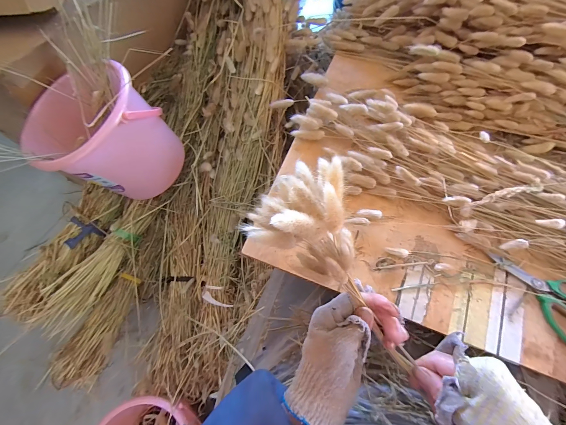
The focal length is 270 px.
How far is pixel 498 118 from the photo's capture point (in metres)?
0.43

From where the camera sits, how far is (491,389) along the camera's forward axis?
22.9cm

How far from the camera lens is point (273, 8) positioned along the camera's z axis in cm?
60.0

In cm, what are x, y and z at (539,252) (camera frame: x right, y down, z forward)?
(34.9, 5.4, 36.5)

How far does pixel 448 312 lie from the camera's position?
350mm

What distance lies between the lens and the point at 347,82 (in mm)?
521

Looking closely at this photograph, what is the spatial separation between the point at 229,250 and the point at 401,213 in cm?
35.9

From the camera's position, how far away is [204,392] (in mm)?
576

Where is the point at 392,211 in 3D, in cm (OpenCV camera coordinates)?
(16.7, -0.1, 41.0)

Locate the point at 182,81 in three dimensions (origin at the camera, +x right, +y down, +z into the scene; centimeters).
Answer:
(-24.6, -32.0, 65.6)

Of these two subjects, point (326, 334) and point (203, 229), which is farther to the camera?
point (203, 229)

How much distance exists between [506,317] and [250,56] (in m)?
0.69

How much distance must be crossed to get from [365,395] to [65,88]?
723mm

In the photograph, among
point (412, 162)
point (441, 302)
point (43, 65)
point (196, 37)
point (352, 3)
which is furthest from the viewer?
point (196, 37)

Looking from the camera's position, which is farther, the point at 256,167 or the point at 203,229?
the point at 203,229

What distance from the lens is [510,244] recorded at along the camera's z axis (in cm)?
35.0

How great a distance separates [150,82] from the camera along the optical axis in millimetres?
679

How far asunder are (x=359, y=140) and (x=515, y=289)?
0.980 ft

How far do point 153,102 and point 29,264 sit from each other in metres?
0.48

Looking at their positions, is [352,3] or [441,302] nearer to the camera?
[441,302]

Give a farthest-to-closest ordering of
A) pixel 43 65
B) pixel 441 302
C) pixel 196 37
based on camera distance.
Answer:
pixel 196 37 → pixel 43 65 → pixel 441 302

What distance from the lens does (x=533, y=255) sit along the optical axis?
36.7 centimetres

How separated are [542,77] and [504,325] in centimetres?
36.9
